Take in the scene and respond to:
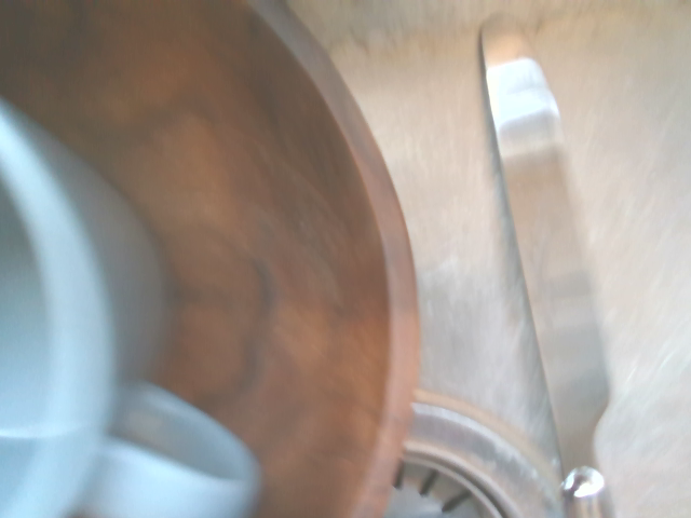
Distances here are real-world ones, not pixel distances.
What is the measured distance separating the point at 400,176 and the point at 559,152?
47 millimetres

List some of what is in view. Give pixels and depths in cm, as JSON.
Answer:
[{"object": "knife", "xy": [546, 248], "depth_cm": 19.5}, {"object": "drain", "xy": [465, 463], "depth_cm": 20.1}, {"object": "sink", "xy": [454, 216], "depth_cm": 19.5}]

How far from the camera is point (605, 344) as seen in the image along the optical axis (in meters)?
0.196

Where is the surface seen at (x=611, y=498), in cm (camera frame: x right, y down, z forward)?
(8.0, 7.2, 19.9)

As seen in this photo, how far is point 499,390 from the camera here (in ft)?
0.659

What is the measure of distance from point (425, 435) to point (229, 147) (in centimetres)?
10.4

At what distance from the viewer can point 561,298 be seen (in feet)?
0.644

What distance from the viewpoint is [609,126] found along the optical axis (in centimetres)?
19.2

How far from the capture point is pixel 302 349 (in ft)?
0.605

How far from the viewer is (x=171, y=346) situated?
7.69 inches

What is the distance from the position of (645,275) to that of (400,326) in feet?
0.304

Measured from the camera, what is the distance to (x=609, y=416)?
197 millimetres

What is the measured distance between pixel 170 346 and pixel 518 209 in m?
0.111

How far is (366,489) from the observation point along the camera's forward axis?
146 millimetres

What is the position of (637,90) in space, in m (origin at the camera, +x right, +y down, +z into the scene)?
(0.084, -0.049, 0.191)
